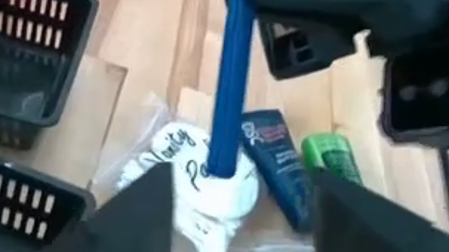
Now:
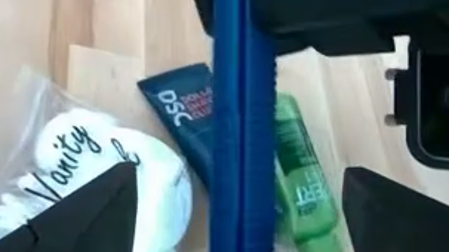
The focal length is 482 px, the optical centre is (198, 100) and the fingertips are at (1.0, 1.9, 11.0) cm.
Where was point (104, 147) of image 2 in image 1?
[198, 143]
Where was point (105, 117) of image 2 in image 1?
[201, 129]
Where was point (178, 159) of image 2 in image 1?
[250, 164]
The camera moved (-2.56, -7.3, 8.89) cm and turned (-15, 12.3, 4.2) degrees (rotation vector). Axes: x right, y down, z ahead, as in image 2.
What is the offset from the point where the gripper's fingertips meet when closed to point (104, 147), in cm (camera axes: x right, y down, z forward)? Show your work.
Match in image 1: (198, 143)
Lens distortion: small
With the camera's turn undone = (198, 143) rotated by (15, -12.3, -4.2) degrees = (90, 19)
Disparity in y = 19 - 147 = -128 px
Pixels from centre = 19 - 100 = -81 px
Depth = (focal length * move down - pixels from centre * move ahead) / disparity = (482 * (-7.3) - (-81) * 8.89) / (-128) = (-3518.6 - (-720.09)) / (-128) = -2798.51 / (-128) = 21.9 cm
Right of the camera = (x - centre x) * depth / focal length = (104 - 198) * 21.9 / 482 = -4.3 cm
Down from the camera = (y - centre y) * depth / focal length = (147 - 100) * 21.9 / 482 = 2.1 cm
Offset = (right, down, depth) - fingertips = (-4.3, 2.1, 21.9) - (1.0, 1.9, 11.0) = (-5.3, 0.2, 10.9) cm
Between the fingers? no
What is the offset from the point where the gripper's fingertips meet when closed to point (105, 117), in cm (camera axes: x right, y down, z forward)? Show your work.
Match in image 1: (201, 129)
Lens distortion: small
With the camera's turn undone = (201, 129) rotated by (15, -12.3, -4.2) degrees = (92, 4)
Disparity in y = 4 - 117 = -113 px
Pixels from centre = 4 - 100 = -96 px
Depth = (focal length * move down - pixels from centre * move ahead) / disparity = (482 * (-7.3) - (-96) * 8.89) / (-113) = (-3518.6 - (-853.44)) / (-113) = -2665.16 / (-113) = 23.6 cm
Right of the camera = (x - centre x) * depth / focal length = (105 - 198) * 23.6 / 482 = -4.6 cm
Down from the camera = (y - centre y) * depth / focal length = (117 - 100) * 23.6 / 482 = 0.8 cm
Offset = (right, down, depth) - fingertips = (-4.6, 0.8, 23.6) - (1.0, 1.9, 11.0) = (-5.6, -1.1, 12.6) cm
Between the fingers? no
